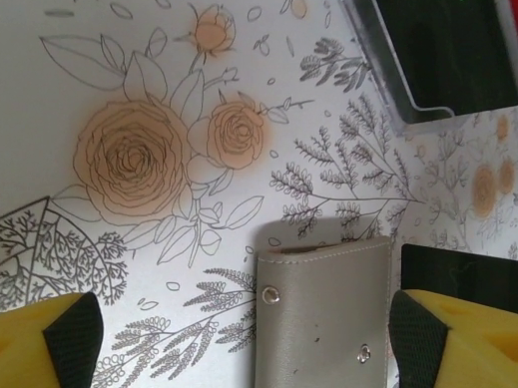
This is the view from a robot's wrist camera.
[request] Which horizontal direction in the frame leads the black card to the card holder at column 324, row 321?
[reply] left
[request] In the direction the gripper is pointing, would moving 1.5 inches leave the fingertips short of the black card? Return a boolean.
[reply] true
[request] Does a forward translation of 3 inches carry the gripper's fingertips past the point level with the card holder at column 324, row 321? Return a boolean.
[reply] true
